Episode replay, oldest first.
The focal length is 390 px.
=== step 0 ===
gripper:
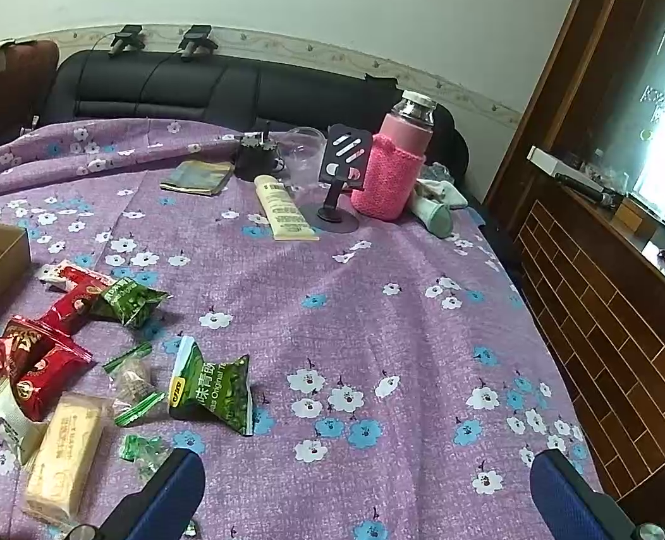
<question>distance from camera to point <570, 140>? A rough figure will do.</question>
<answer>1.2 m.</answer>
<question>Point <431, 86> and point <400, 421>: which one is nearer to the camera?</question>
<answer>Point <400, 421>.</answer>
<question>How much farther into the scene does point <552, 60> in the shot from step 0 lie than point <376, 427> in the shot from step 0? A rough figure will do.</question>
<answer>1.0 m.</answer>
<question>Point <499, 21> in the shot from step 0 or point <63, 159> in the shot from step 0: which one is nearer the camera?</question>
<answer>Point <63, 159> in the shot from step 0.</answer>
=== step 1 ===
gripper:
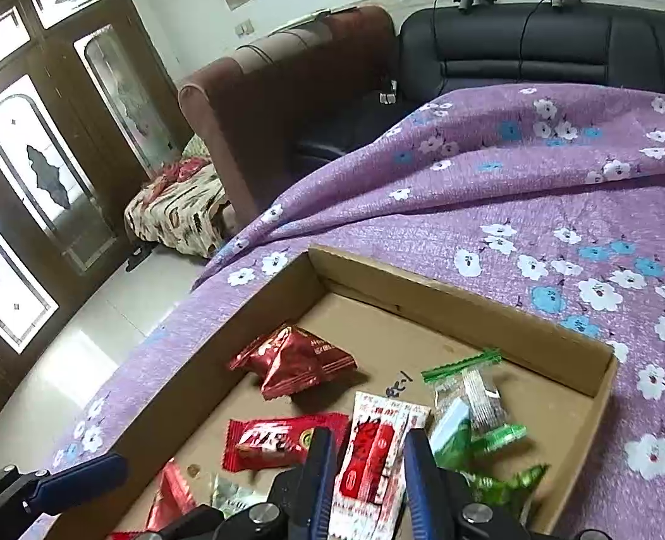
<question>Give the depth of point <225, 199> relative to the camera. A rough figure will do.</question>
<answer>1.5 m.</answer>
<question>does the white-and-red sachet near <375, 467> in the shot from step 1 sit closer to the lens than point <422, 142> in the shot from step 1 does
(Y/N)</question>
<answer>Y.</answer>
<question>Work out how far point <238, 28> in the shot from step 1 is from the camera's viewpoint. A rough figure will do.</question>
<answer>2.1 m.</answer>
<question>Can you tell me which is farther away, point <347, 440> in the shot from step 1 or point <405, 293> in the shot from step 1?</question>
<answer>Point <405, 293> in the shot from step 1.</answer>
